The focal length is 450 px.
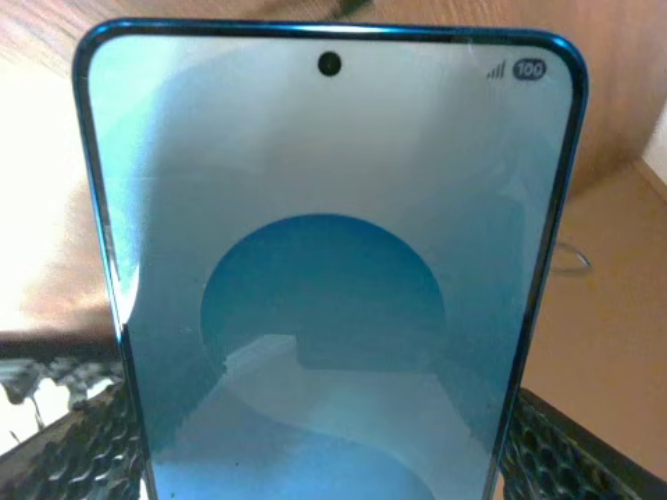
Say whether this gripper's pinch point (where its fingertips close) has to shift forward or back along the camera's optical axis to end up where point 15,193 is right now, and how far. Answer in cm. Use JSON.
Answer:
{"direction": "forward", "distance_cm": 19.0}

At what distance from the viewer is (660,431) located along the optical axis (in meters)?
0.742

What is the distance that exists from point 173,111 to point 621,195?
3.190ft

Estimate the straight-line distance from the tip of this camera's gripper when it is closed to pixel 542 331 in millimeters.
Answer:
868

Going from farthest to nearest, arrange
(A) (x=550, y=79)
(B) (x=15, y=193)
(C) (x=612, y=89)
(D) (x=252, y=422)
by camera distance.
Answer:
1. (C) (x=612, y=89)
2. (B) (x=15, y=193)
3. (D) (x=252, y=422)
4. (A) (x=550, y=79)

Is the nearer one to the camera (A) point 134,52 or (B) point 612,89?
(A) point 134,52

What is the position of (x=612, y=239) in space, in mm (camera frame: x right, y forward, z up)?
(521, 840, 19)

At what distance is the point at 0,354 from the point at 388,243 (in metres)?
0.522

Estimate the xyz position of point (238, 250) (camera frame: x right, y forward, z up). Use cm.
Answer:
(-1.6, 7.5, 0.0)

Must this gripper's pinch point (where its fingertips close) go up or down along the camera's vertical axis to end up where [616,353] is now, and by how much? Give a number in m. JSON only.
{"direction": "down", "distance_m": 0.150}

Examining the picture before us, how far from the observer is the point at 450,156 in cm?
6.8

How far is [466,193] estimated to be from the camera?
0.071m

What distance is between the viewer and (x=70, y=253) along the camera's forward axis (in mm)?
361

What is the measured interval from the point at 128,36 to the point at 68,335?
50.2 cm

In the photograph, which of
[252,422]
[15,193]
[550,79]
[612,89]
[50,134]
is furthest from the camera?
[612,89]

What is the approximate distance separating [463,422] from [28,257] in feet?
1.202

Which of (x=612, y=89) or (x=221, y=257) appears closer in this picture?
(x=221, y=257)

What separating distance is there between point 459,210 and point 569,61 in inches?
1.00

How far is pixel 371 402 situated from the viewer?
0.282 feet

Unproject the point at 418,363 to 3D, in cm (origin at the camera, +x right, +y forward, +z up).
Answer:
(1.6, 8.3, -2.1)

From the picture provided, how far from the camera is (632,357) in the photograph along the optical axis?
0.782 m

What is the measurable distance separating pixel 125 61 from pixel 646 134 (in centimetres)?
87.2

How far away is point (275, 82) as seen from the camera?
2.56 inches

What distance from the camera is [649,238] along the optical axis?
0.814 meters

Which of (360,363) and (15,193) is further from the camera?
(15,193)

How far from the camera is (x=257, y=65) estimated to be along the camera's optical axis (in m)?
0.064

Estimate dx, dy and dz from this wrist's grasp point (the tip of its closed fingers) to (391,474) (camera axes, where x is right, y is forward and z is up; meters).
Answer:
(0.013, -0.004, -0.012)
